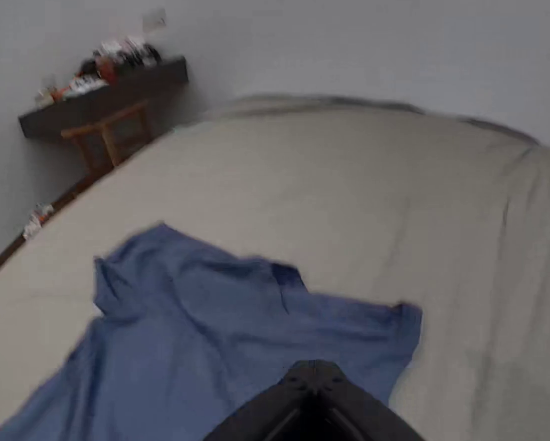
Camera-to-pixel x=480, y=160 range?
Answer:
Around 62.1 centimetres.
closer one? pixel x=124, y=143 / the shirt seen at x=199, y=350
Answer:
The shirt seen at x=199, y=350.
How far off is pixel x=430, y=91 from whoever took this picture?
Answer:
Around 91.4 centimetres.
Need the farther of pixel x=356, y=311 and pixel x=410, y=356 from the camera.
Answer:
Pixel x=356, y=311.
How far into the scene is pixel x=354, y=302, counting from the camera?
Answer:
Around 33.0 centimetres.
